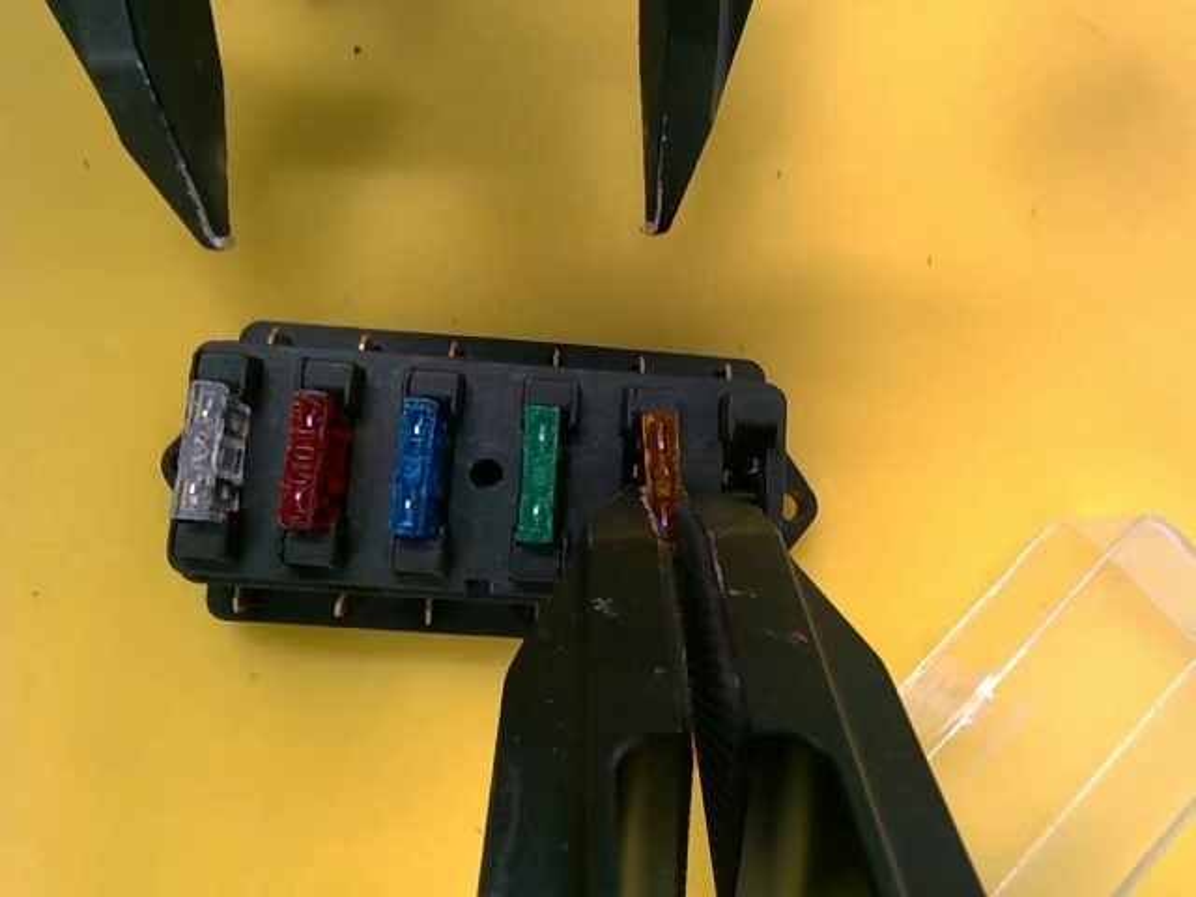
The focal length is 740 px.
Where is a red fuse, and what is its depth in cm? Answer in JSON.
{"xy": [307, 458], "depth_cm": 9.8}
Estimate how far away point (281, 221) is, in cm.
13.0
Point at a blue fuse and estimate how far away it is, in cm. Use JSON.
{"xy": [415, 466], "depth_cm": 10.0}
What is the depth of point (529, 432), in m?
0.103
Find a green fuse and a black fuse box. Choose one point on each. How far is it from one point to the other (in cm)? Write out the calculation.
Green fuse: pixel (539, 473), depth ≈ 10.2 cm
Black fuse box: pixel (486, 477), depth ≈ 10.8 cm
Offset across the image ≈ 0.8 cm
Depth offset = 10.8 - 10.2 = 0.6 cm
Straight-line distance = sqrt(offset across the image^2 + depth offset^2) = sqrt(0.8^2 + 0.6^2) = 1.0 cm
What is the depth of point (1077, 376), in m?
0.140
